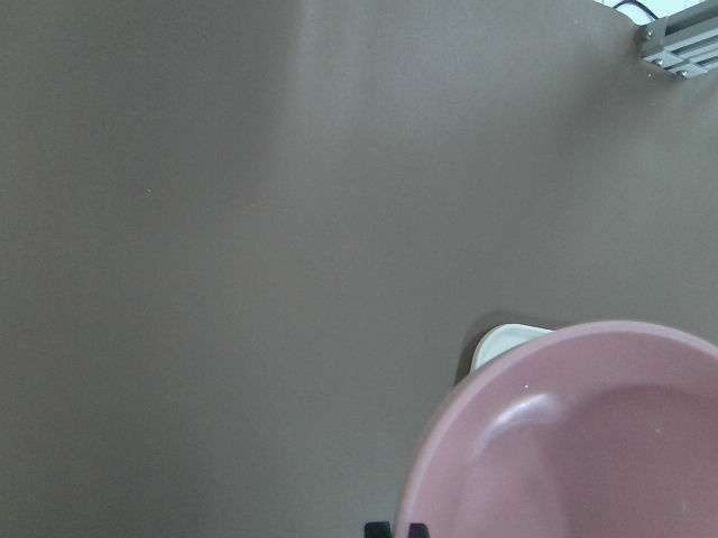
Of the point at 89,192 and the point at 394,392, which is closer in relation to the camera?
the point at 89,192

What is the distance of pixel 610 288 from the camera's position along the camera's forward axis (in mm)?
487

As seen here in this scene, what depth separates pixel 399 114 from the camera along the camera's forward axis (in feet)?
1.31

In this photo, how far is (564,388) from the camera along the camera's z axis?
196 mm

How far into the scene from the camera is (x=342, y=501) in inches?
15.94

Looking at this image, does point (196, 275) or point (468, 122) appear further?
point (468, 122)

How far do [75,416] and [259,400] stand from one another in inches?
4.65

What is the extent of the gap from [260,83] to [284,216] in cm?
9.3

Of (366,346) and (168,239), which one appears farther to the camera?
(366,346)

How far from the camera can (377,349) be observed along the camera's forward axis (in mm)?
407

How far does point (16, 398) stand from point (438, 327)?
0.30m

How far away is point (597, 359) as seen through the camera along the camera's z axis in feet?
0.61

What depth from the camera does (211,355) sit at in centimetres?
36.3

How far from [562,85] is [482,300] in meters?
0.20

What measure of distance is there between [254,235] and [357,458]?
19.0cm

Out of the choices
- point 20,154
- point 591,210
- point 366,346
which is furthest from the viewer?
point 591,210

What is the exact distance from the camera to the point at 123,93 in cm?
33.2

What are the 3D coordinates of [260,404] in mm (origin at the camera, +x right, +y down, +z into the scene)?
(-71, 95, 377)

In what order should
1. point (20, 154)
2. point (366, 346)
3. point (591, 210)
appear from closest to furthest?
point (20, 154) < point (366, 346) < point (591, 210)

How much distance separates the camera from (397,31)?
0.40 m

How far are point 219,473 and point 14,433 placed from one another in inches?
5.19

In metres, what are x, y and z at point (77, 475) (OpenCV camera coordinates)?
(-0.183, 0.132, 0.338)

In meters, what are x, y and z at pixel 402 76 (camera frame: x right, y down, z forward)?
(0.033, -0.149, 0.399)
